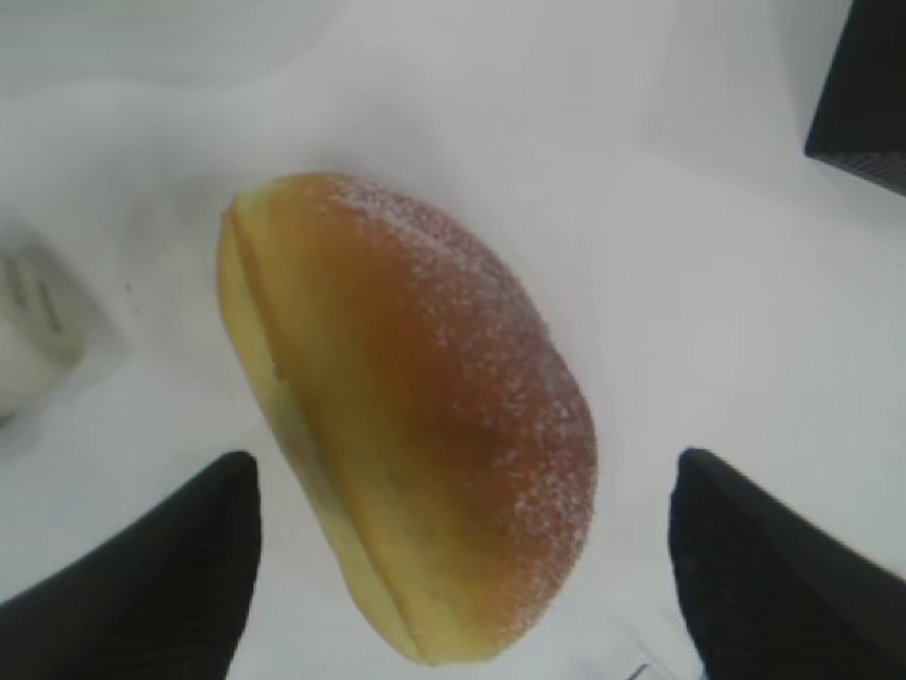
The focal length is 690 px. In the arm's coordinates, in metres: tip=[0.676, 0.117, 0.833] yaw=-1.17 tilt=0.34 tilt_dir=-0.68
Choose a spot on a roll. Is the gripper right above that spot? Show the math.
Roll: at (411, 424)
Spot straight below the gripper: (460, 490)
Offset right in the picture ~ -0.008 m
Offset up in the picture ~ 0.013 m
Picture right, in the arm's axes = (cos(yaw), sin(yaw)) = (cos(-1.17), sin(-1.17)) = (0.390, -0.921)
Picture up, in the arm's axes = (-sin(yaw), cos(yaw)) = (0.921, 0.390)
Move = offset right * picture right + offset up * picture up = -0.008 * (0.390, -0.921) + 0.013 * (0.921, 0.390) = (0.009, 0.012) m
Target = tip + move = (0.676, 0.117) + (0.009, 0.012) = (0.685, 0.129) m
Distance to move = sqrt(0.009**2 + 0.012**2) = 0.015 m
Lined up (within 0.02 m)? 0.015 < 0.02, so yes
